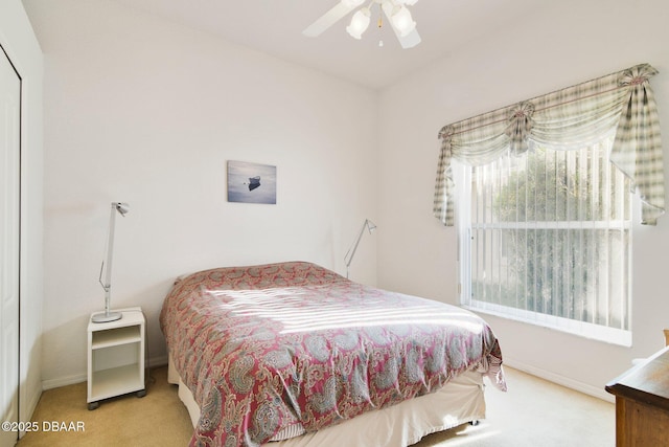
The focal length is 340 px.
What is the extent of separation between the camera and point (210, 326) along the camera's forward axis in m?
1.74

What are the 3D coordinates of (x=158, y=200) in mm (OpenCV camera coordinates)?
(-1458, -190, 2783)

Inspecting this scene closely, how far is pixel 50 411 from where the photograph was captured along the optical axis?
2.05m

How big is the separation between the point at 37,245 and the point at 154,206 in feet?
2.56

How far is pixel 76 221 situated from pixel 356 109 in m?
3.00

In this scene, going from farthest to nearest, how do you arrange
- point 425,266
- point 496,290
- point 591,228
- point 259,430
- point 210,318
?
1. point 425,266
2. point 496,290
3. point 591,228
4. point 210,318
5. point 259,430

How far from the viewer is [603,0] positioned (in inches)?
91.1

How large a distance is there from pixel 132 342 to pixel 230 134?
6.23ft

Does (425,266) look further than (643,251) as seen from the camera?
Yes

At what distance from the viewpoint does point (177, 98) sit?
2.88 m

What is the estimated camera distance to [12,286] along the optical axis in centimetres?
174

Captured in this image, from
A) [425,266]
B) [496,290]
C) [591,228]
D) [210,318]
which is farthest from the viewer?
[425,266]

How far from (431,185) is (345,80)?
1597 millimetres

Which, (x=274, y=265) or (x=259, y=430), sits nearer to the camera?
(x=259, y=430)

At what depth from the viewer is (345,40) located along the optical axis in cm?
310

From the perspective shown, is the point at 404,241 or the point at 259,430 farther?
the point at 404,241

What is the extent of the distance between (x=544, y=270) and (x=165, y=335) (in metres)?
2.95

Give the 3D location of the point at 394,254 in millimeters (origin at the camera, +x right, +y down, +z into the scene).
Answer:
(713, 372, 3990)

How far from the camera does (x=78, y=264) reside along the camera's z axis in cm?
248

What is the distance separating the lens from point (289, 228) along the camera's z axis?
3.50 metres

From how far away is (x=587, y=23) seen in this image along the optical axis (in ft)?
7.86

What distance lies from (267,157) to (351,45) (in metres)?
1.33

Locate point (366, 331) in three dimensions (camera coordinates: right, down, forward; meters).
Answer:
(0.16, 0.53, 1.64)
